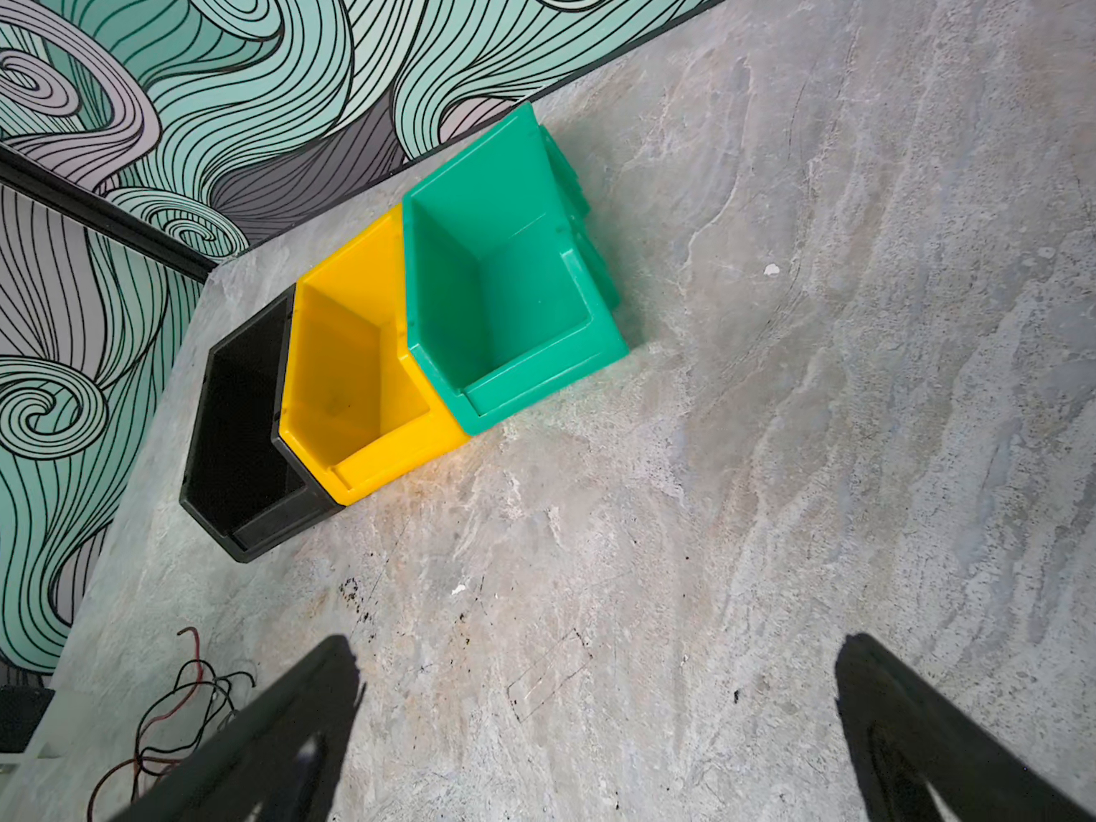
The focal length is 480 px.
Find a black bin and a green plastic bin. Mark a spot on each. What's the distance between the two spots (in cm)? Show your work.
Black bin: at (254, 497), depth ≈ 40.6 cm
Green plastic bin: at (513, 297), depth ≈ 39.0 cm
Difference across the image ≈ 27.0 cm
Depth difference = 40.6 - 39.0 = 1.6 cm
Straight-line distance = sqrt(difference across the image^2 + depth difference^2) = sqrt(27.0^2 + 1.6^2) = 27.0 cm
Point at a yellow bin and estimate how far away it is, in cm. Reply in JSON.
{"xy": [351, 351], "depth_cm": 41.7}
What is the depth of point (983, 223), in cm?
24.3
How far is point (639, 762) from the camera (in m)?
0.232
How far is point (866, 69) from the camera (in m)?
0.308
